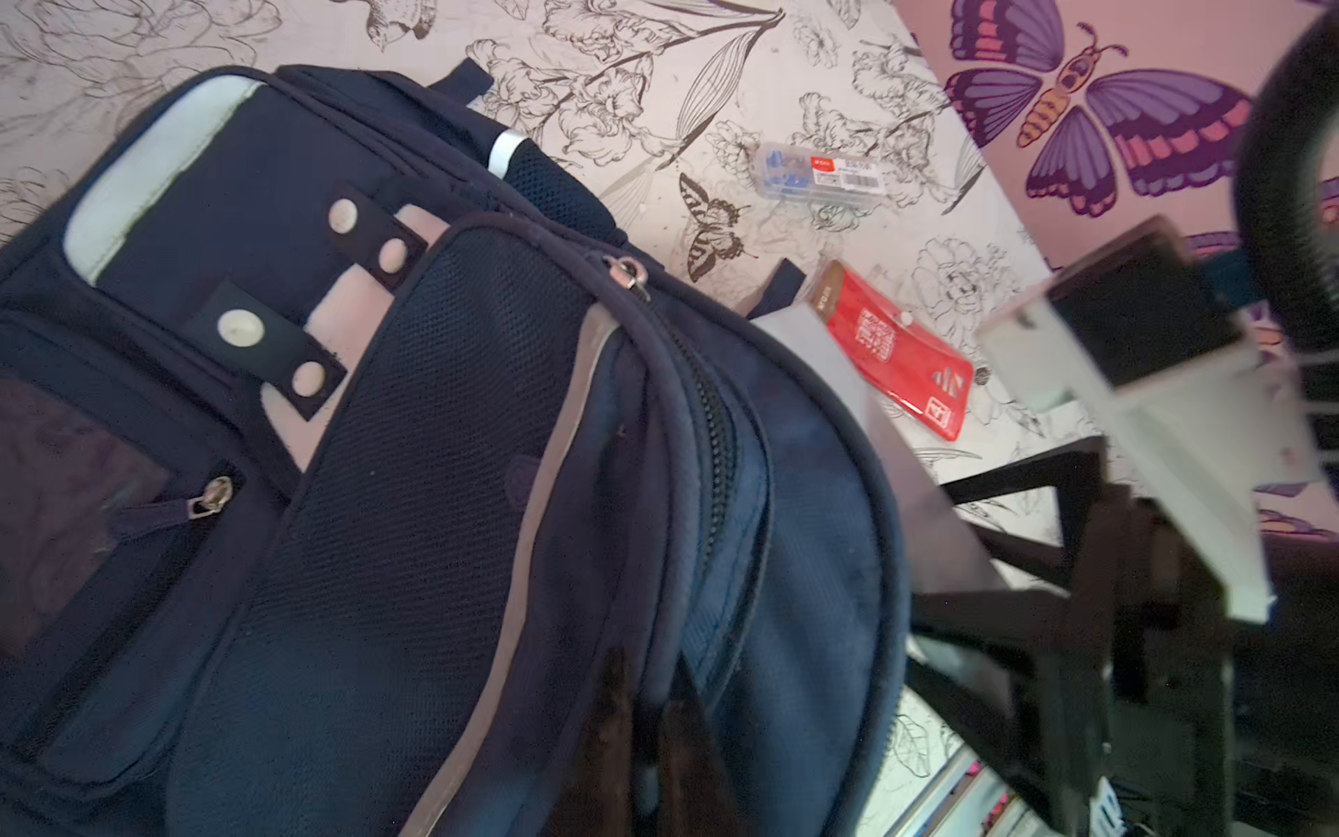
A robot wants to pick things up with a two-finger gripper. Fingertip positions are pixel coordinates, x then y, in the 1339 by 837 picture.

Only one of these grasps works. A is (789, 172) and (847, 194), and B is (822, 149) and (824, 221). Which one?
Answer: B

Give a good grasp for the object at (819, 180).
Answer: [[800, 139], [840, 230]]

